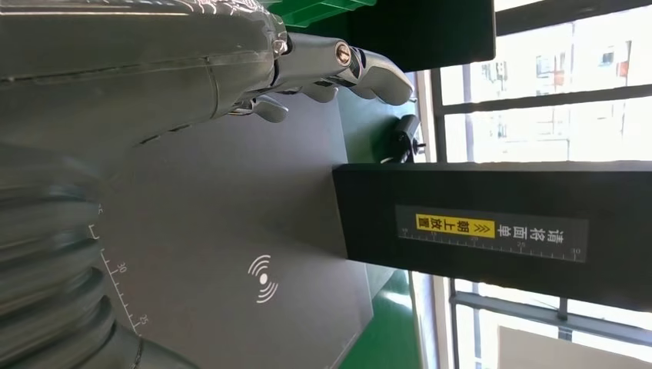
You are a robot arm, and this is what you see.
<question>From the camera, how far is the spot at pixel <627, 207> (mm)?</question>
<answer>around 286 mm</answer>
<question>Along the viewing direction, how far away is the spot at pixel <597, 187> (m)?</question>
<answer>around 0.293 m</answer>
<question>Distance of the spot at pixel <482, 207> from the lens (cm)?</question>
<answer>around 34.8 cm</answer>
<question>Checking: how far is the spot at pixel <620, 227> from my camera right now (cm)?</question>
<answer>around 29.3 cm</answer>
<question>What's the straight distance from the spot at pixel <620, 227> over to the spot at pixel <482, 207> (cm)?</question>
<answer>around 11.3 cm</answer>
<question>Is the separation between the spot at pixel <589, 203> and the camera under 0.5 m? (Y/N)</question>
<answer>Y</answer>
